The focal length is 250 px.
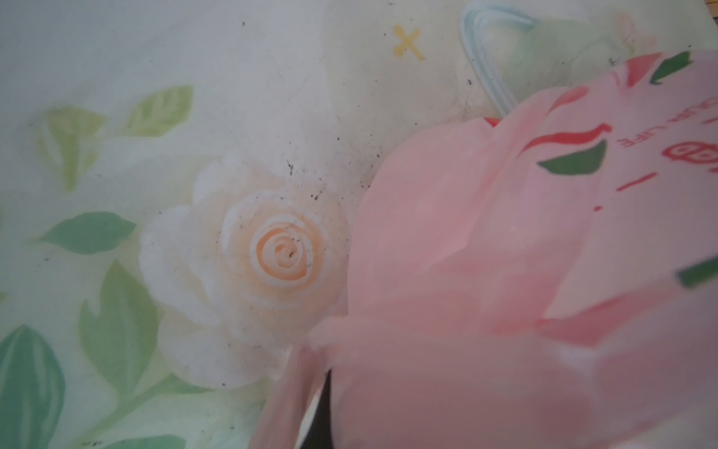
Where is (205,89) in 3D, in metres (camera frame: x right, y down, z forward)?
(-0.068, -0.056, 0.118)

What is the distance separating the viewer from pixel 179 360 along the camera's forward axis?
10.8 centimetres

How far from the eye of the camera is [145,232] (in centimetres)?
10.8

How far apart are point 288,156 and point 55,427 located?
0.442 feet

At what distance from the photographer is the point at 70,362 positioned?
0.098 metres

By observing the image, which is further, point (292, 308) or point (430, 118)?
point (430, 118)

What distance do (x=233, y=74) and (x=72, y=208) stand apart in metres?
0.085

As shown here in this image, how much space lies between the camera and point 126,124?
0.354 ft

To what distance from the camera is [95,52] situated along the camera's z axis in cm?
10.6

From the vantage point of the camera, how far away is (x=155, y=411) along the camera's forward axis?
0.344ft

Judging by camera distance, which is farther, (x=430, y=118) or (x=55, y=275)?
(x=430, y=118)

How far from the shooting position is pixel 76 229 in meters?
0.101

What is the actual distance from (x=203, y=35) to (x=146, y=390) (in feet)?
0.489

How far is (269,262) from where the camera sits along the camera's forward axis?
0.121 meters

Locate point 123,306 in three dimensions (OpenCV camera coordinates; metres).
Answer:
(-0.094, 0.034, 0.104)

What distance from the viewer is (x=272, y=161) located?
124 millimetres

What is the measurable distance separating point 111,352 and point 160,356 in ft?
0.058

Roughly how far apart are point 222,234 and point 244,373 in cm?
6.0

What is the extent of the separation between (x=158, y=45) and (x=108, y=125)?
40mm

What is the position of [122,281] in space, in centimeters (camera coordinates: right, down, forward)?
(-9.5, 2.5, 10.4)

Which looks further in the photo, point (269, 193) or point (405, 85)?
point (405, 85)
